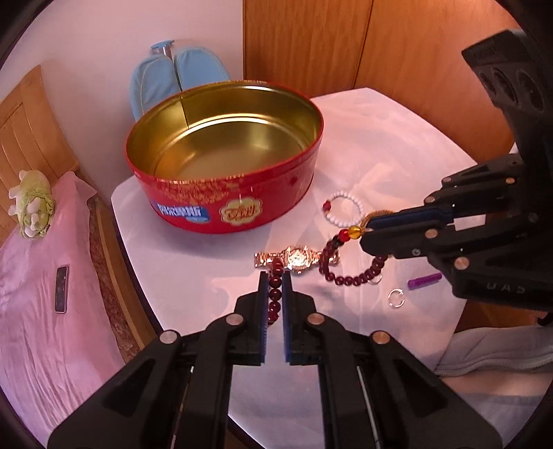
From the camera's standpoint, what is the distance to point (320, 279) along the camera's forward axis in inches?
8.44

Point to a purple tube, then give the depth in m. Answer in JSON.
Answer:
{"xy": [424, 280], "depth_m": 0.206}

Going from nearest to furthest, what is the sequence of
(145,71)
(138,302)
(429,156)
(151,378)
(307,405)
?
1. (151,378)
2. (307,405)
3. (429,156)
4. (145,71)
5. (138,302)

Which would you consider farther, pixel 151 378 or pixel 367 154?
pixel 367 154

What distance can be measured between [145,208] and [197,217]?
10.8 cm

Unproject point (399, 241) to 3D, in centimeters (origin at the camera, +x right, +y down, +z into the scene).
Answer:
(6.9, 0.8, 10.2)

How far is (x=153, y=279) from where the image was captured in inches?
7.99

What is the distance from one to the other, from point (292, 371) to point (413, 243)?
0.15 meters

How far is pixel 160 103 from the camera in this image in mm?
266

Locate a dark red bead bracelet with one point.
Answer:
(349, 278)

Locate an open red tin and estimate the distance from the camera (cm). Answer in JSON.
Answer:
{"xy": [228, 193], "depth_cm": 18.4}

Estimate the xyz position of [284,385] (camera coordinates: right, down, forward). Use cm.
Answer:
(0.9, 14.6, 15.5)

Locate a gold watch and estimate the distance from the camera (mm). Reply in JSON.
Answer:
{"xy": [297, 257], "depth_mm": 223}

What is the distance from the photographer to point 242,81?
0.31m

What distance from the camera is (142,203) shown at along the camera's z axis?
0.26 m

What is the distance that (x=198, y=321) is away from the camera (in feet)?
0.60

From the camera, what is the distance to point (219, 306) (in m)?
0.20

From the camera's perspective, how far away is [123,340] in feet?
1.44

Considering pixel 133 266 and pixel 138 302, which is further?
pixel 138 302

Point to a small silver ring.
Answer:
(396, 298)

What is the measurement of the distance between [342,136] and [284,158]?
0.14 m

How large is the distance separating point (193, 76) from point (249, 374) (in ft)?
3.04
